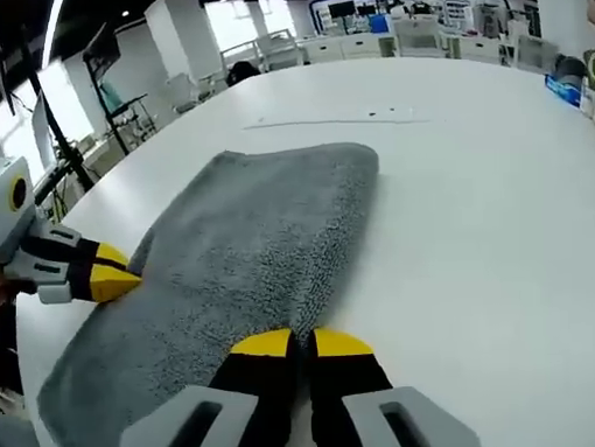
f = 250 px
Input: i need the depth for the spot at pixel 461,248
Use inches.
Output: 5.2 inches.
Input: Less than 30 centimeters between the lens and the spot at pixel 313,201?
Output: Yes.
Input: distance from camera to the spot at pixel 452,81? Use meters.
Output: 0.368 meters.
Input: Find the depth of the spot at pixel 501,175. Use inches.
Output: 6.4 inches.
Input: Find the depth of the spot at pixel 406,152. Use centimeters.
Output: 22.0 centimeters.
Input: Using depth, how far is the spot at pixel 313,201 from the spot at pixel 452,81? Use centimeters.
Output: 45.8 centimeters.
